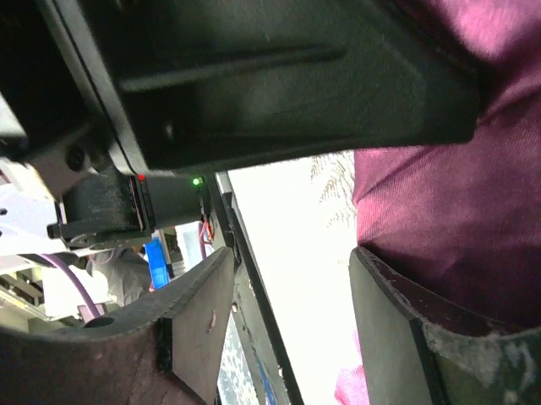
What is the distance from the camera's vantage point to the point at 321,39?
76 mm

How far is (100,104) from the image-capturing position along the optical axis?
0.278ft

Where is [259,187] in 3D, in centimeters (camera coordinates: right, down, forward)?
(-0.7, -1.0, 26.2)

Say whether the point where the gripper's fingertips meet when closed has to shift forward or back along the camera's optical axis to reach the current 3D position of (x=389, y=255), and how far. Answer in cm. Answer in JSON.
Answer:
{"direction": "back", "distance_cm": 2.2}

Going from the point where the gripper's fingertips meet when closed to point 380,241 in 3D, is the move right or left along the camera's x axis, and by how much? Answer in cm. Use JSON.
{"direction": "right", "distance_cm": 3.1}

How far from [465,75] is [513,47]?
1.0 cm

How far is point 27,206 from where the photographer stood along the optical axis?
1.058 feet

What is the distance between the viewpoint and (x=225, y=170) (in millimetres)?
92

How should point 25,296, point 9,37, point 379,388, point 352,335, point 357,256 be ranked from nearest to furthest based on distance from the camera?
point 9,37, point 379,388, point 357,256, point 352,335, point 25,296

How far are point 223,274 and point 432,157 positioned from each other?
7.7 centimetres

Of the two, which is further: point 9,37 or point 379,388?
point 379,388

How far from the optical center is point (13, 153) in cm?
7.9

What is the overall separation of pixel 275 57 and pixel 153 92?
32 mm

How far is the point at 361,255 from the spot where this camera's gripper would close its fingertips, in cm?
3.3

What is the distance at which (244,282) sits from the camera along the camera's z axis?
35.8 centimetres

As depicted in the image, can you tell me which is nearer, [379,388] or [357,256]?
[379,388]

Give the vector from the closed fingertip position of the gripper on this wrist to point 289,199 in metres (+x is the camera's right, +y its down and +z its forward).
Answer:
(0.003, -0.022, 0.069)

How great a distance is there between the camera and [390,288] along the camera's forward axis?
0.301 ft

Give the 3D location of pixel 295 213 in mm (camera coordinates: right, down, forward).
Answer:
(15, 7, 213)

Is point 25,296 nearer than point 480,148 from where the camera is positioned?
No

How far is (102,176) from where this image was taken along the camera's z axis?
13.76 inches

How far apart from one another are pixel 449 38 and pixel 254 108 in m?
0.049

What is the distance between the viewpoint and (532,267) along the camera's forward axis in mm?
82

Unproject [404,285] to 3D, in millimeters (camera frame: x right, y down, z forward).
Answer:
(36, 22, 95)

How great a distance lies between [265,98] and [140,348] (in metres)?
0.059

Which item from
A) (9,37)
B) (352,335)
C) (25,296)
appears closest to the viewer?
(9,37)
